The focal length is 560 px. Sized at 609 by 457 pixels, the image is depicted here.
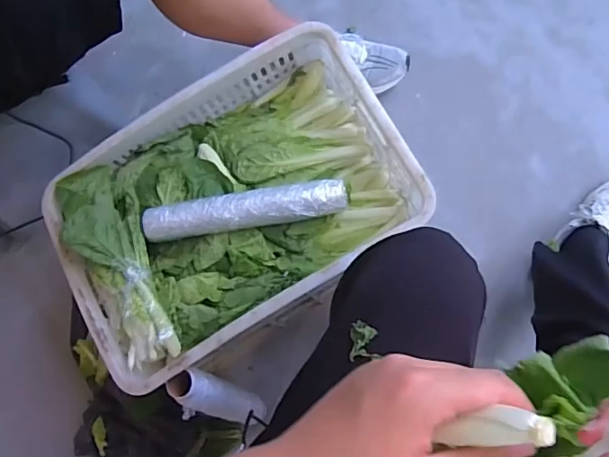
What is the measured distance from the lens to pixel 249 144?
2.801ft

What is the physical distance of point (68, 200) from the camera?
2.656ft

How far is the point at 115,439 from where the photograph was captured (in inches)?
37.31

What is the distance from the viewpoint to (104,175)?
837 millimetres

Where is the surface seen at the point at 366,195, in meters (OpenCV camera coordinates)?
(0.091, -0.049, 0.826)

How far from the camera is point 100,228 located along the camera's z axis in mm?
773

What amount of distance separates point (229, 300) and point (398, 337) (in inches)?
14.91

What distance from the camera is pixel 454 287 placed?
19.57 inches

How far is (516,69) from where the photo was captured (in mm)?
1080

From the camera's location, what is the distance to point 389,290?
49.4cm

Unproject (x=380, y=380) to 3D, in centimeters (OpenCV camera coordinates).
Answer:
(3.5, 7.2, 25.5)

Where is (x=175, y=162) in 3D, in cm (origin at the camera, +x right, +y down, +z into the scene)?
(-20.6, -10.4, 85.6)

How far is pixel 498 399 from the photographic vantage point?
243mm
